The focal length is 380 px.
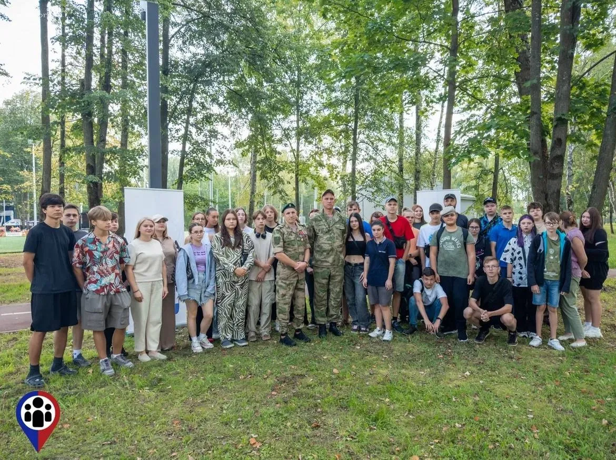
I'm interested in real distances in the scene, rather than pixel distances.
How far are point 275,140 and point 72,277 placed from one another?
12.8 m

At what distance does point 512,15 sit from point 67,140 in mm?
18875

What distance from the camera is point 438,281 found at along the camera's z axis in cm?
552

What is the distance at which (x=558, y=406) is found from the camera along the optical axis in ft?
11.5

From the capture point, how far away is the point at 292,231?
530cm

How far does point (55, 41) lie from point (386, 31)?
8938mm

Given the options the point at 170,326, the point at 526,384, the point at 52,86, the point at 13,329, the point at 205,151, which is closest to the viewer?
the point at 526,384

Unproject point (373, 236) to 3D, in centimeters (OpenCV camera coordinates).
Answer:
(96, 9, 553)

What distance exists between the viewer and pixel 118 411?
347cm

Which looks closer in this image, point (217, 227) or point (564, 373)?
point (564, 373)

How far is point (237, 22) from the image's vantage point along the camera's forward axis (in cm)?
1225

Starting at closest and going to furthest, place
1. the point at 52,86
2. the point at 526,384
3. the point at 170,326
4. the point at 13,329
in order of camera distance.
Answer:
the point at 526,384, the point at 170,326, the point at 13,329, the point at 52,86

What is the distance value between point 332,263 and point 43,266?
346 cm

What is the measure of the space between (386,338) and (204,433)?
9.81 feet

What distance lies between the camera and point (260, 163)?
1519cm

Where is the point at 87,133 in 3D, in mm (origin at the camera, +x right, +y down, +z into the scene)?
(-6107, -2657, 10469)

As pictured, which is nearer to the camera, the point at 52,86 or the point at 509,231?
the point at 509,231

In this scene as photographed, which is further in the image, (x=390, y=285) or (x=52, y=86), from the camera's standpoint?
(x=52, y=86)

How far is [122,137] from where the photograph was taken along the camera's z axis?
41.0 ft

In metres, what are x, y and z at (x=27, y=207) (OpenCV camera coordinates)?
(-32.57, -2.59, 43.91)

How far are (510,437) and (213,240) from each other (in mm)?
3877

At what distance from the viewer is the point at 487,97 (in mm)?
10539

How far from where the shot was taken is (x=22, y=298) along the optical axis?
8.41 m
